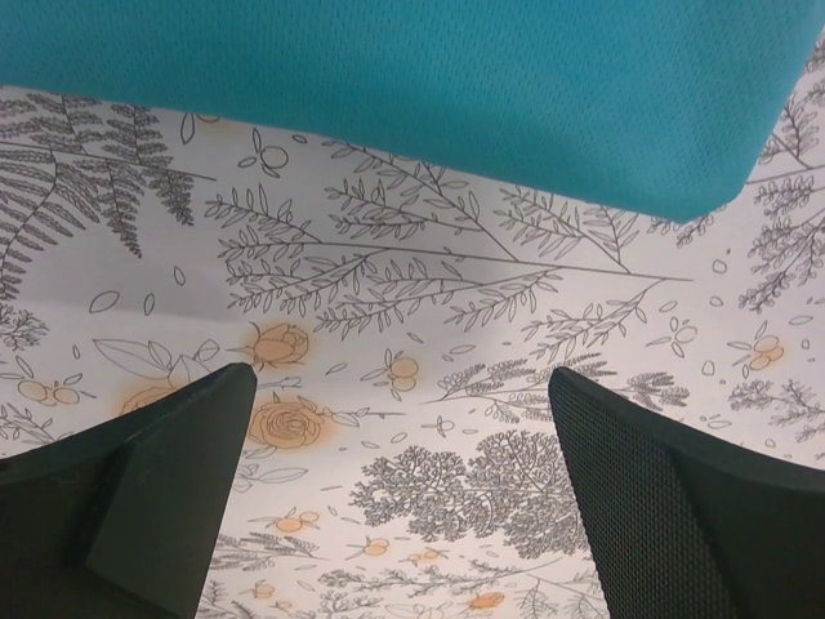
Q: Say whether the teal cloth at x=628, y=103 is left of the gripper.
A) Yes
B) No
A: B
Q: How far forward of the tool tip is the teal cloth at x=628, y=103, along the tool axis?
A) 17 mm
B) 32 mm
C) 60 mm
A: B
